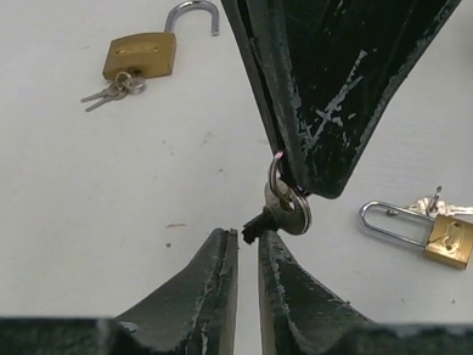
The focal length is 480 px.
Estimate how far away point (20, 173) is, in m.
0.414
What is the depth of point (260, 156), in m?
0.377
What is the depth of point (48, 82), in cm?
48.5
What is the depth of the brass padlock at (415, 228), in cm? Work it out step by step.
Real size ≈ 7.4 cm
Edge pixels: (360, 210), (472, 248)
Apparent size = √((472 - 360)² + (248 - 210)²) = 118 px
Distance from the camera = focal length · real size / apparent size = 480 · 7.4 / 118 = 30.1 cm
